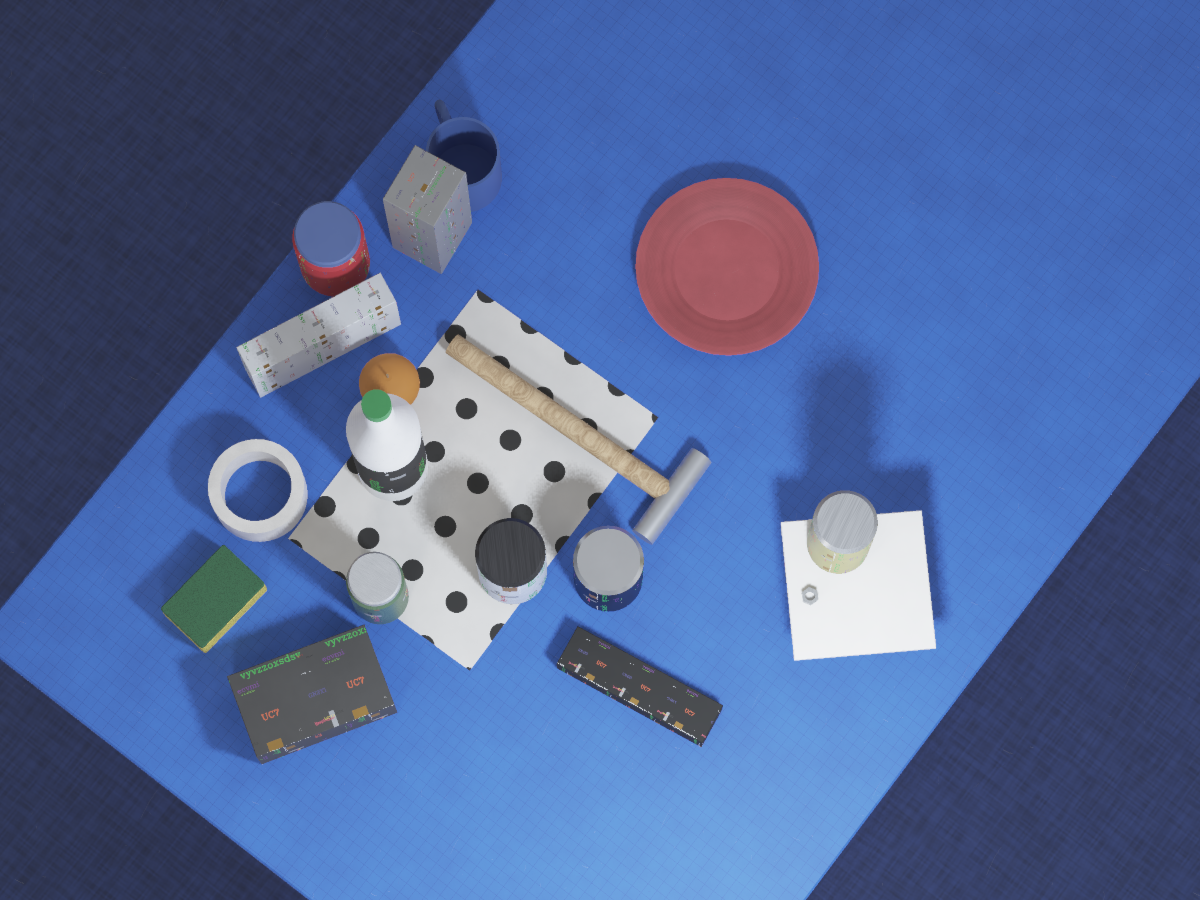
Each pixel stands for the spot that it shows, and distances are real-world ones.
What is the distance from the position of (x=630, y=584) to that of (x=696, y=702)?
0.498 feet

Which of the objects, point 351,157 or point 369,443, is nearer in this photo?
point 369,443

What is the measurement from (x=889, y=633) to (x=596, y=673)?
1.026ft

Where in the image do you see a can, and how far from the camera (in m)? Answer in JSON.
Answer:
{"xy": [842, 531], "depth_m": 3.688}

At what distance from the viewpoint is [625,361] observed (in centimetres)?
394.7

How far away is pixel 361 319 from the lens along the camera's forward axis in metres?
3.853

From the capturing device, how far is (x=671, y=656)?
3.878 metres

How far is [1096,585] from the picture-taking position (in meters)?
4.835

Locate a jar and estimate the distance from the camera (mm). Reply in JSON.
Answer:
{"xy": [377, 588], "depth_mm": 3773}

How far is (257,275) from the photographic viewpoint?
4925mm

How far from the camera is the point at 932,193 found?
13.081 ft

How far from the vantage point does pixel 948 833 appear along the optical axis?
15.633 feet

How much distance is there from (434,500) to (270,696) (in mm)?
284

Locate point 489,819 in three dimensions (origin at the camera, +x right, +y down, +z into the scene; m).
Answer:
(-0.117, 0.391, 3.841)

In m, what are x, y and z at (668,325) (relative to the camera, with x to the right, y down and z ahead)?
(0.074, -0.135, 3.937)

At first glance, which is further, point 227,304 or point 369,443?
point 227,304

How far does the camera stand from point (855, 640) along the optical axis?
3.788m

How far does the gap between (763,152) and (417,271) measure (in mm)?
403
